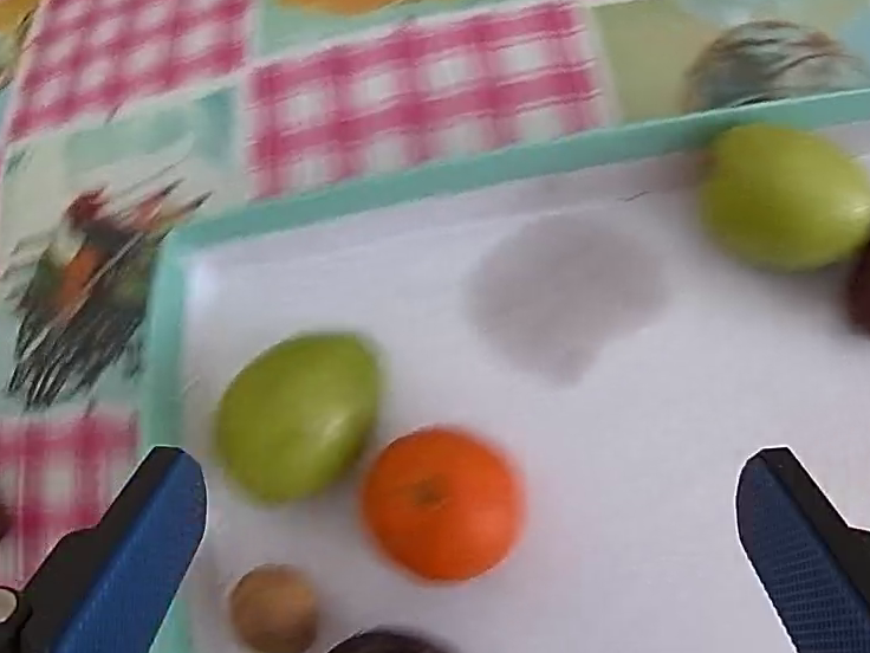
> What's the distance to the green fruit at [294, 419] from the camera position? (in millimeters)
170 mm
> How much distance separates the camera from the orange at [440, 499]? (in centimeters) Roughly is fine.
16 cm
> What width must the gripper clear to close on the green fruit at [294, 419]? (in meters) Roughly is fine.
0.04 m
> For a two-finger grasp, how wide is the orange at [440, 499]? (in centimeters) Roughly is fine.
4 cm
